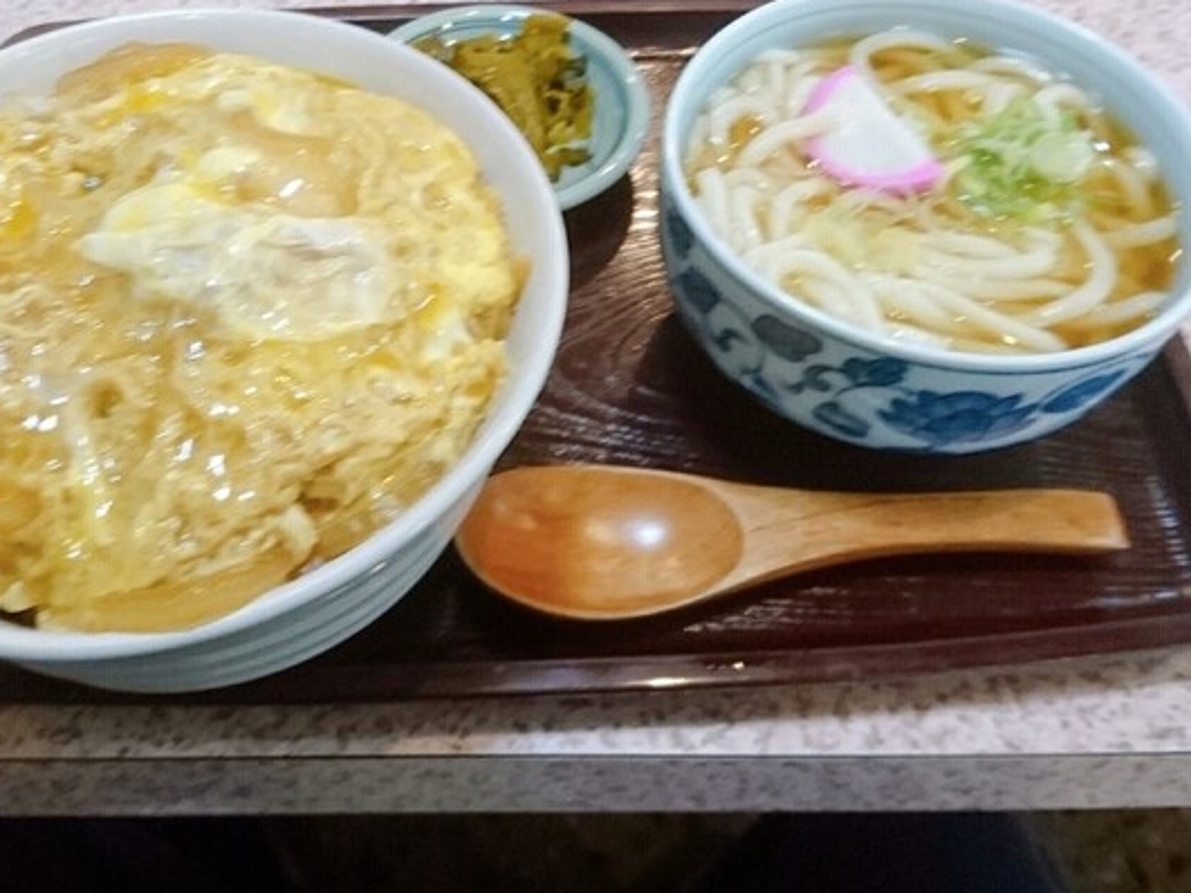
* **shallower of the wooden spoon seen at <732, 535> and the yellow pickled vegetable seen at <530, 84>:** the wooden spoon
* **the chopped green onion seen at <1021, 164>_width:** 4.0 centimetres
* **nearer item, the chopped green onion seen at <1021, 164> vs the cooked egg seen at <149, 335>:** the cooked egg
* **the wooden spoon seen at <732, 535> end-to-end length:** 17.0 centimetres
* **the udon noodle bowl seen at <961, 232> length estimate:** 13.6 centimetres
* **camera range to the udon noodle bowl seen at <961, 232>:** 54.2 centimetres
